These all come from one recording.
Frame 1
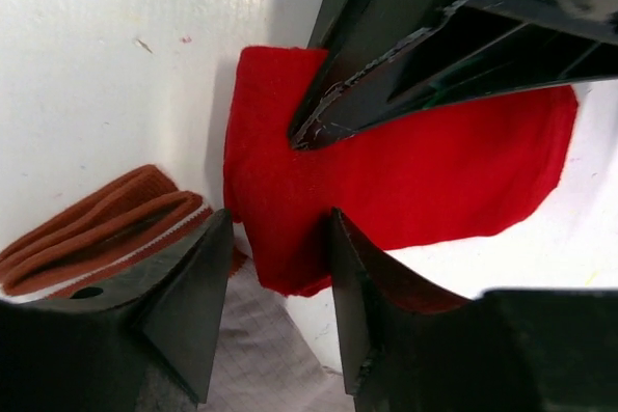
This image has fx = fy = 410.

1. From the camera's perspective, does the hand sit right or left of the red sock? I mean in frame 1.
left
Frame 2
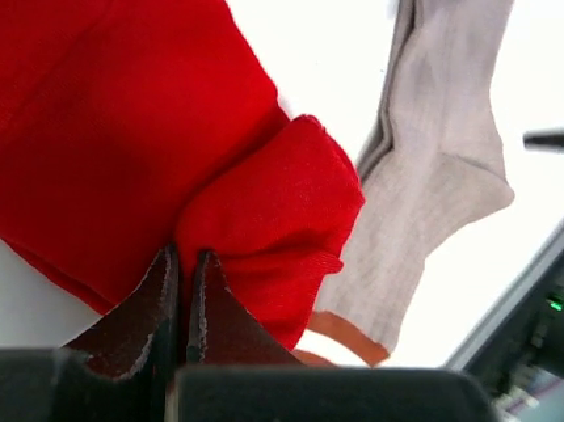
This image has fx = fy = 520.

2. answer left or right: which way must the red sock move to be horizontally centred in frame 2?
right
